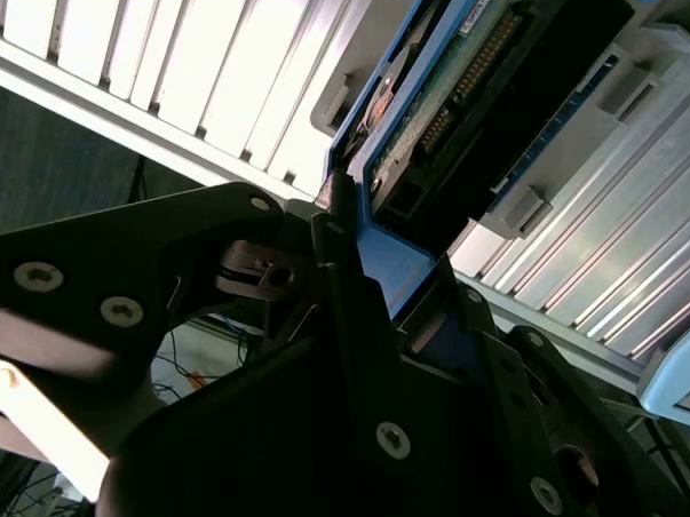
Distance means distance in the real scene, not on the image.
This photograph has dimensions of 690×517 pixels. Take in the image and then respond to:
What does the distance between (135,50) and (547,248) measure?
1.238 feet

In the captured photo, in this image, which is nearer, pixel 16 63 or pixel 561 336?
pixel 16 63

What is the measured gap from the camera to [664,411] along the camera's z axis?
1.495 feet

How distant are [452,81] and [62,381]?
107 millimetres

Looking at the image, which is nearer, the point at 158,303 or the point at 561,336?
the point at 158,303

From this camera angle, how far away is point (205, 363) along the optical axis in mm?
1443

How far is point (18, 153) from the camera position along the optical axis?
1268mm

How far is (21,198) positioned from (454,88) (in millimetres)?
1584

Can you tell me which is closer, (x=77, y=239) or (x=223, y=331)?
(x=77, y=239)

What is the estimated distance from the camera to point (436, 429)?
0.254ft

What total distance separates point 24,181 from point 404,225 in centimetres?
153.2

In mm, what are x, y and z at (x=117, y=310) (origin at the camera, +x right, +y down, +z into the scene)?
(-35, 8, 69)

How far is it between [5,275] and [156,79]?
12.87 inches

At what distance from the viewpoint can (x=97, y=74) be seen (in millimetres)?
345

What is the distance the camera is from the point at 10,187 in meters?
1.32

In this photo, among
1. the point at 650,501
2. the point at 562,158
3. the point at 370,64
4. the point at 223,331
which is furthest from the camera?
the point at 223,331

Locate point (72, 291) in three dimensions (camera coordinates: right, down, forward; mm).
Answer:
(-41, 5, 68)

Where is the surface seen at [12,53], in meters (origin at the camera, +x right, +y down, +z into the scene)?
(-0.252, -0.155, 0.339)

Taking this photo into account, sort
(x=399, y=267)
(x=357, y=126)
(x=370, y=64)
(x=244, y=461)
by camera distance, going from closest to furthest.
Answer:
(x=244, y=461)
(x=399, y=267)
(x=357, y=126)
(x=370, y=64)

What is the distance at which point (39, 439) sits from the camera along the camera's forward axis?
69 millimetres

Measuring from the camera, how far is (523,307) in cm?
44.3

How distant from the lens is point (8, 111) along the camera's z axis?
1202 millimetres

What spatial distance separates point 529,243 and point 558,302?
3.07 inches
